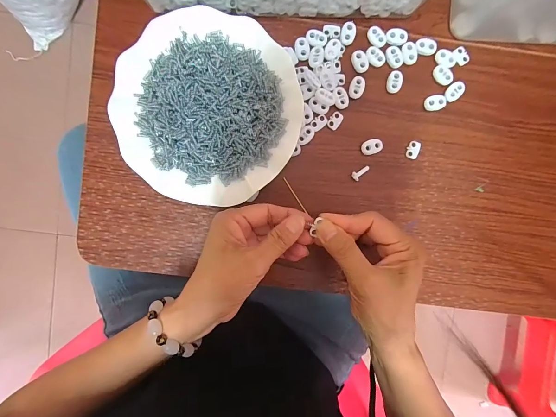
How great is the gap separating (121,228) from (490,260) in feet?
1.362

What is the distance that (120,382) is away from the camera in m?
0.234

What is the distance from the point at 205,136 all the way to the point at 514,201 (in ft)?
1.136

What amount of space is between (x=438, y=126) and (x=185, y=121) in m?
0.272

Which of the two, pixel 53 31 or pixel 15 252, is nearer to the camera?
pixel 53 31

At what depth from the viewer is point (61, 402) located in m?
0.226

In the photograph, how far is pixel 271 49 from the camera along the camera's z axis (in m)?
0.292

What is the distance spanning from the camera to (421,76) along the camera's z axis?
0.320 metres

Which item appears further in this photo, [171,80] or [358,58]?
[358,58]

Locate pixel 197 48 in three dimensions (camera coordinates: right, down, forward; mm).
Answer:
(-80, -157, 284)

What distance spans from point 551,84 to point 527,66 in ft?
0.122

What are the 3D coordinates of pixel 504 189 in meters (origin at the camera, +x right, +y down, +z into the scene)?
(0.251, -0.021, 0.330)

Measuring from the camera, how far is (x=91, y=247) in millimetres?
307

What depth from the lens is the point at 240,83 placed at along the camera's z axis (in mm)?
283

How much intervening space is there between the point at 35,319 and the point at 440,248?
1188mm

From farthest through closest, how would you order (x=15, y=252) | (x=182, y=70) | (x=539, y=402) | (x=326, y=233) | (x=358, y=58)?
(x=15, y=252) > (x=539, y=402) > (x=358, y=58) > (x=182, y=70) > (x=326, y=233)

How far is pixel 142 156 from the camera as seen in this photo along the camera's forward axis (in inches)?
11.22

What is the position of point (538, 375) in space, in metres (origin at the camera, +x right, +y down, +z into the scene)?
(0.678, 0.436, 0.765)

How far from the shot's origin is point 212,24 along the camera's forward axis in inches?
11.39

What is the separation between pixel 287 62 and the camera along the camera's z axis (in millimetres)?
292

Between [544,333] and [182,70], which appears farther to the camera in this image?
[544,333]

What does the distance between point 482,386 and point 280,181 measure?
40.34 inches

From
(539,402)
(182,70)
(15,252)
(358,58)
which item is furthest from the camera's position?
(15,252)
